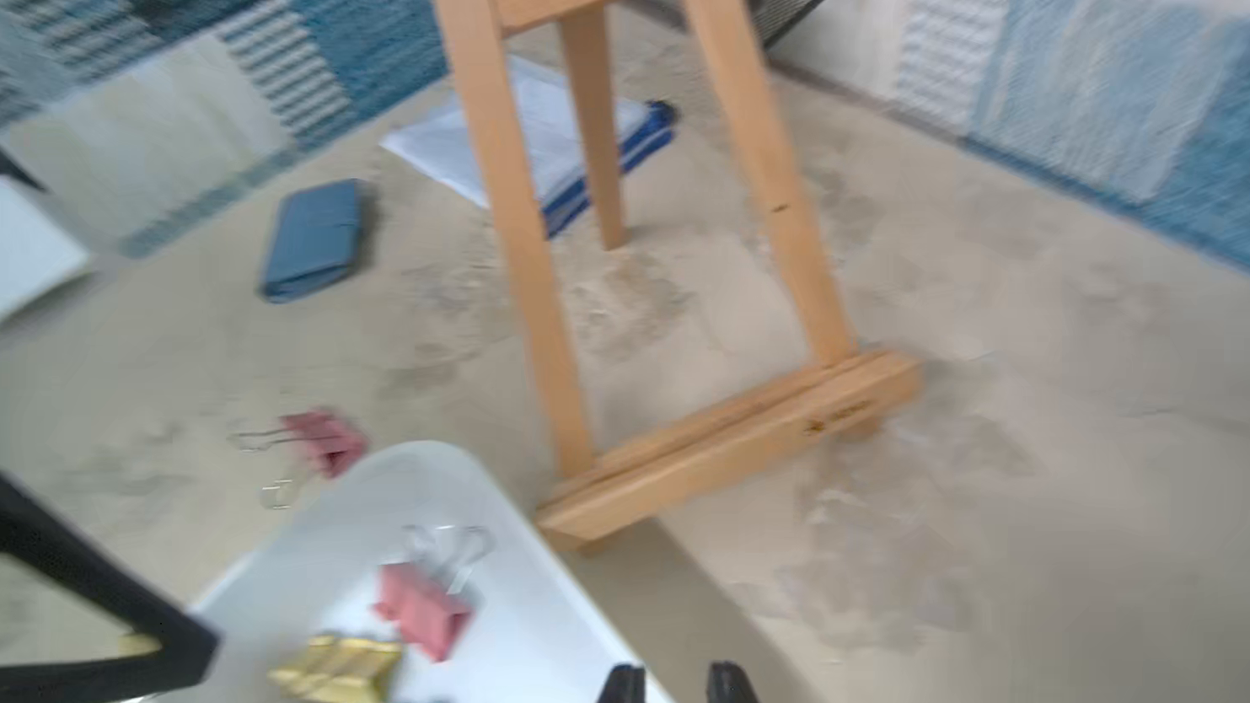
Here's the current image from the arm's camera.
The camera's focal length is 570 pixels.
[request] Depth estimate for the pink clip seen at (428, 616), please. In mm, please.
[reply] 285mm
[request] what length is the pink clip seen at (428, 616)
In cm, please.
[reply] 5.0cm
